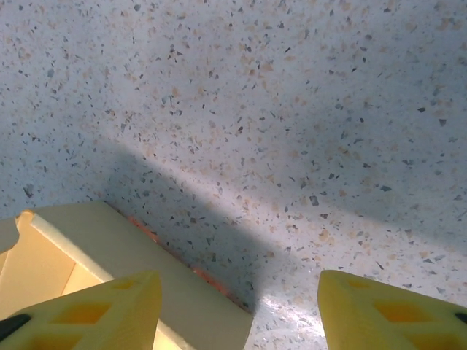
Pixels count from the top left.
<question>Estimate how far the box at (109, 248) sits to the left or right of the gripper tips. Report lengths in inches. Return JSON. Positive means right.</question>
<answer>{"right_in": -2.2}</answer>
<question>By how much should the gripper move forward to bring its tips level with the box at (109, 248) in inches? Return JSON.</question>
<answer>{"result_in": 1.1}</answer>
